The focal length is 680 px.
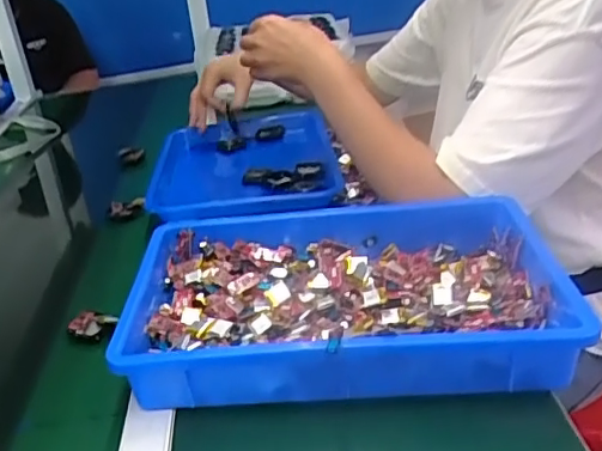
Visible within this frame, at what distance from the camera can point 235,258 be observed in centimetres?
69.5

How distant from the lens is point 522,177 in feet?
2.396

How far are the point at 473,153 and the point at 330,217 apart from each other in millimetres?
155

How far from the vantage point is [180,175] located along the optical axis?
3.449 ft

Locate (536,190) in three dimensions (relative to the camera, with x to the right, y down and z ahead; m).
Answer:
(0.249, -0.036, 0.754)

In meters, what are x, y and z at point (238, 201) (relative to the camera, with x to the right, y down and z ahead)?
(-0.076, -0.029, 0.823)

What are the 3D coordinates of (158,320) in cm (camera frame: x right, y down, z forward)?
(-12.8, 8.5, 60.1)

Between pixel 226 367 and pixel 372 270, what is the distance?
17.8 centimetres

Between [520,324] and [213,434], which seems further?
[520,324]

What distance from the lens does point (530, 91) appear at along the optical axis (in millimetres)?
715

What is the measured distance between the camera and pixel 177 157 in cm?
107.4

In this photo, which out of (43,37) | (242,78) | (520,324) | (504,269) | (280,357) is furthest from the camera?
(43,37)

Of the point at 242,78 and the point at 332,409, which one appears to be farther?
the point at 242,78

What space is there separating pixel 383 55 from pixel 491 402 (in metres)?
0.657

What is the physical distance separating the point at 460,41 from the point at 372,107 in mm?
169

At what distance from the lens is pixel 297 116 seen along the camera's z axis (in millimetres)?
1113

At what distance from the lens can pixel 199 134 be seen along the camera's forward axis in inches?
42.09

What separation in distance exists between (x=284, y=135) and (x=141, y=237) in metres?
0.305

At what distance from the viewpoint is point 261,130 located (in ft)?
3.508

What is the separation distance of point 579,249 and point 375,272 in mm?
334

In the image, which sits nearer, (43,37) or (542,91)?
(542,91)

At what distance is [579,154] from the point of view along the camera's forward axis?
0.766 metres

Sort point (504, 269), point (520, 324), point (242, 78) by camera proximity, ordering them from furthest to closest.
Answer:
point (242, 78) → point (504, 269) → point (520, 324)
